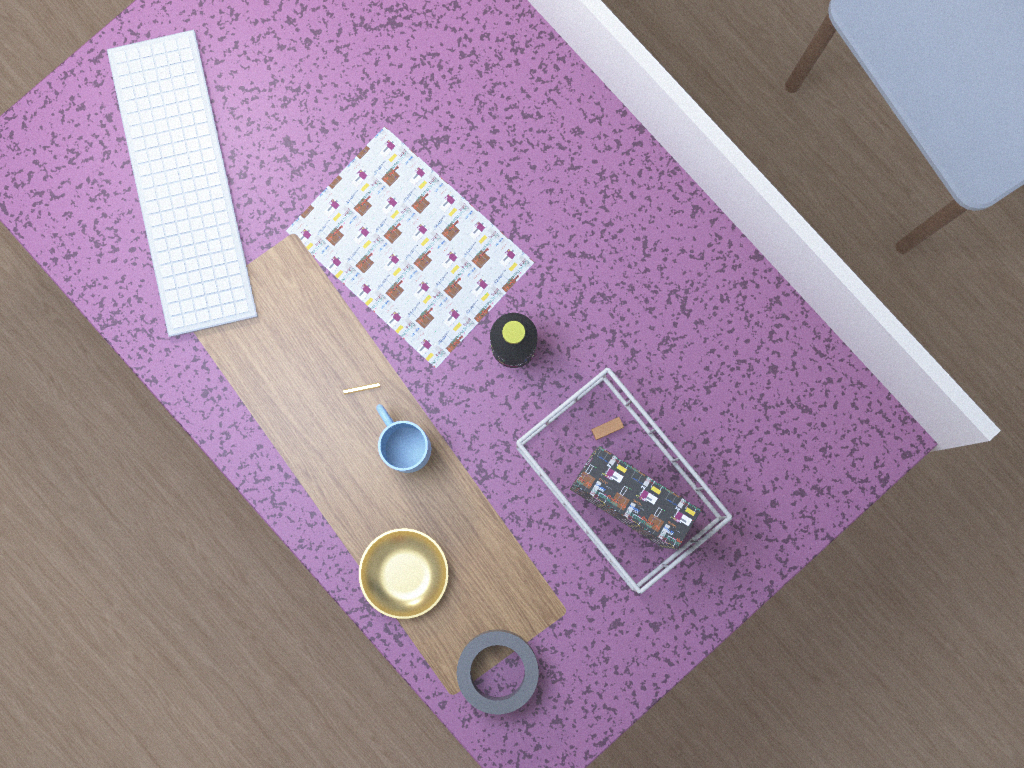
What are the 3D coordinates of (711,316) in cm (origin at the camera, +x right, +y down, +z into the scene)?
(28.8, -9.7, 224.3)

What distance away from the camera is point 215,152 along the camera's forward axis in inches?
88.64

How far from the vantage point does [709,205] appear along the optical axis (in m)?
2.26

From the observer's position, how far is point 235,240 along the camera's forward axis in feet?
7.35

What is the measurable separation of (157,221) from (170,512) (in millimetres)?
874

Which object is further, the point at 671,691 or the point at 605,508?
the point at 671,691

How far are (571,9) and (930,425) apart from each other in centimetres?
76.6

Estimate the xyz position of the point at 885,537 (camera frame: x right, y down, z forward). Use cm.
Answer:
(70.9, 29.2, 295.1)

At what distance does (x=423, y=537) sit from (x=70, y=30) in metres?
1.45

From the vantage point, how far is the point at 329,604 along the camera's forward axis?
294.1 cm

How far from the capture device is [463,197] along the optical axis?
7.415 feet

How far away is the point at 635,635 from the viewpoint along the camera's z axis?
220.1cm

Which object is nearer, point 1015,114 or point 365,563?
point 365,563

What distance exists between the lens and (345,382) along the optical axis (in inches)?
87.96

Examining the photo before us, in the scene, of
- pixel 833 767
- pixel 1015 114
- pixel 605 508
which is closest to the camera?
pixel 605 508

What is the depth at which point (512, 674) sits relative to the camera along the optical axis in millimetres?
2196

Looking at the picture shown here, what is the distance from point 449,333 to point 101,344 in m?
1.02

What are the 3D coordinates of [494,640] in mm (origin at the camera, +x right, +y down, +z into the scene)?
(-24, 355, 2152)

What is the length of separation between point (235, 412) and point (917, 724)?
1.47m

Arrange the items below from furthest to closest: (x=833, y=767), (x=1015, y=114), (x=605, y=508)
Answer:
(x=833, y=767)
(x=1015, y=114)
(x=605, y=508)

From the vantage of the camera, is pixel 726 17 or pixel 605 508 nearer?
pixel 605 508

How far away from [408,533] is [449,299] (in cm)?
34.2

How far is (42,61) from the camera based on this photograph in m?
3.04
